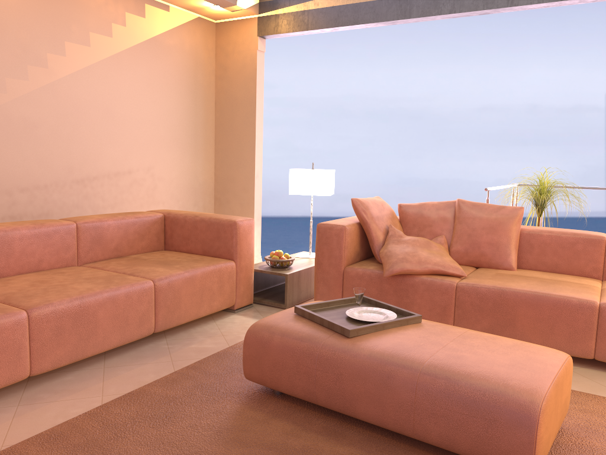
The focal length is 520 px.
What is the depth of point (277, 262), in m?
4.008
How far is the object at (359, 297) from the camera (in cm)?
266.0
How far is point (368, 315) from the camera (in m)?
2.466
